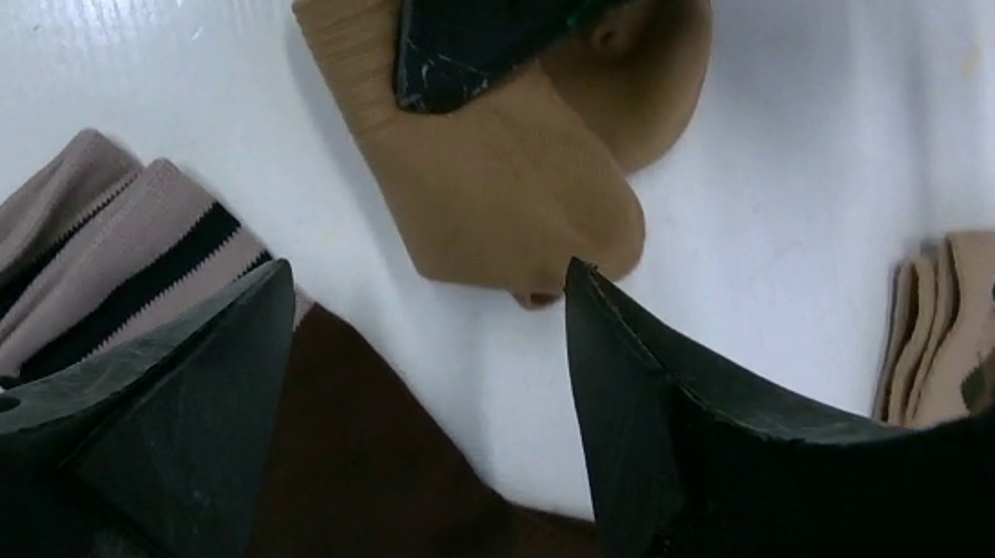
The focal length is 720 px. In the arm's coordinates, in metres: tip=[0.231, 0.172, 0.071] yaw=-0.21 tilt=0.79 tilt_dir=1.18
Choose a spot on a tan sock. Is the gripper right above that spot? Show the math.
Tan sock: at (499, 187)
Going straight down, the gripper lands at: (407, 249)
Offset right in the image ≈ 0.020 m
Offset up in the image ≈ 0.017 m
Image right, in the arm's axes = (cos(yaw), sin(yaw)) = (cos(-0.21), sin(-0.21)) = (0.978, -0.208)
Image up, in the arm's axes = (-sin(yaw), cos(yaw)) = (0.208, 0.978)
Move = offset right × image right + offset up × image up = 0.020 × (0.978, -0.208) + 0.017 × (0.208, 0.978) = (0.023, 0.012) m
New position = tip + move = (0.231, 0.172) + (0.023, 0.012) = (0.254, 0.184) m
Length of the move = √(0.023² + 0.012²) = 0.026 m
Lined up (within 0.02 m)? 0.026 ≥ 0.02, so no
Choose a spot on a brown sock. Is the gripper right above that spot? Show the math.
Brown sock: at (377, 531)
Going straight down, the gripper lands at: (407, 249)
Offset right in the image ≈ -0.008 m
Offset up in the image ≈ -0.089 m
Image right, in the arm's axes = (cos(yaw), sin(yaw)) = (cos(-0.21), sin(-0.21)) = (0.978, -0.208)
Image up, in the arm's axes = (-sin(yaw), cos(yaw)) = (0.208, 0.978)
Move = offset right × image right + offset up × image up = -0.008 × (0.978, -0.208) + (-0.089) × (0.208, 0.978) = (-0.026, -0.085) m
New position = tip + move = (0.231, 0.172) + (-0.026, -0.085) = (0.205, 0.087) m
Length of the move = √((-0.026)² + (-0.085)²) = 0.089 m
Lined up (within 0.02 m)? 0.089 ≥ 0.02, so no
